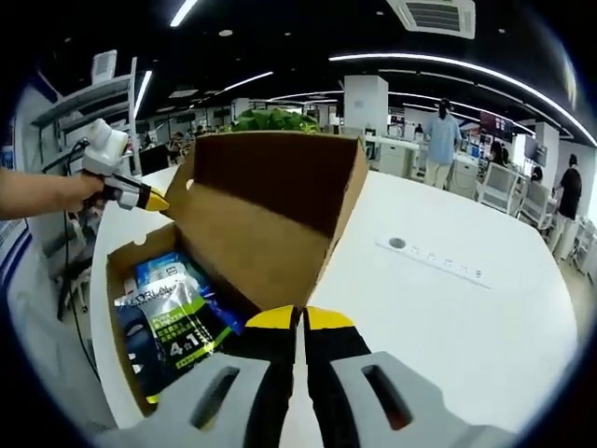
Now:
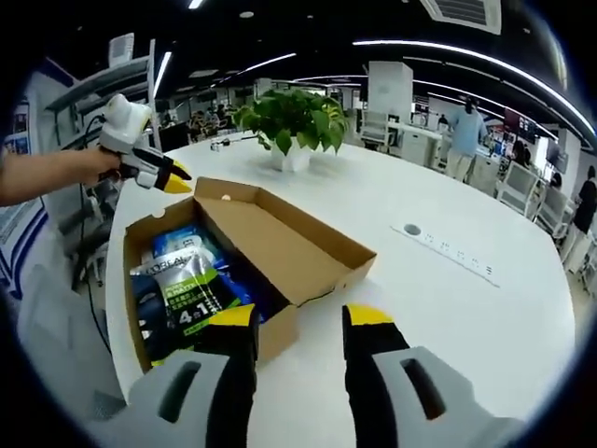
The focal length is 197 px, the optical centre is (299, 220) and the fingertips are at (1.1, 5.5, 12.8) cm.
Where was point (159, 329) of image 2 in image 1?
[149, 362]
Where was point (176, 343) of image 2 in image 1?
[170, 376]
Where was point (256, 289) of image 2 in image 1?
[243, 317]
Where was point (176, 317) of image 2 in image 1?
[167, 349]
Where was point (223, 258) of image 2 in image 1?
[208, 285]
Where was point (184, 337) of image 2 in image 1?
[177, 370]
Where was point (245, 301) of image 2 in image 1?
[235, 328]
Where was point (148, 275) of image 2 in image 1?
[134, 305]
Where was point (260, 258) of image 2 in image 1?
[246, 284]
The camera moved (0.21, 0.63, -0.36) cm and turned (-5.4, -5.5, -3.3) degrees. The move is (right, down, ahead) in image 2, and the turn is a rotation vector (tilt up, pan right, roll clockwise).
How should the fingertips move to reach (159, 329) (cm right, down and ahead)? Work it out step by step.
In image 1: (149, 362)
Lens distortion: too large to triangulate
Estimated depth ≈ 13.8 cm
Right of the camera ≈ -14.1 cm
Down from the camera ≈ 10.9 cm
From the fingertips = (right, down, depth) - fingertips = (-14.1, 10.9, 13.8) - (1.1, 5.5, 12.8) = (-15.2, 5.4, 1.0) cm
Between the fingers? no
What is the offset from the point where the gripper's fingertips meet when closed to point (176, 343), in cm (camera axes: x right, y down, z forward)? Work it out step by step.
In image 1: (170, 376)
Lens distortion: too large to triangulate
Estimated depth ≈ 13.4 cm
Right of the camera ≈ -11.7 cm
Down from the camera ≈ 11.7 cm
From the fingertips = (right, down, depth) - fingertips = (-11.7, 11.7, 13.4) - (1.1, 5.5, 12.8) = (-12.8, 6.2, 0.6) cm
Between the fingers? no
